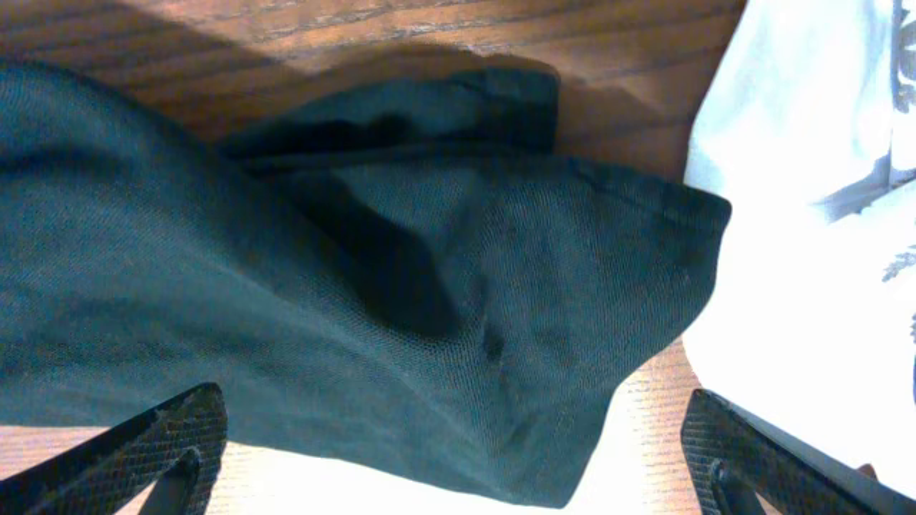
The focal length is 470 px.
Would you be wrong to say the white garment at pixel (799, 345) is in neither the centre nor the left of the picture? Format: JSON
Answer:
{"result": "no"}
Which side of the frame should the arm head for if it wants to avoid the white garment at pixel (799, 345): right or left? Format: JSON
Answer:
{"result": "left"}
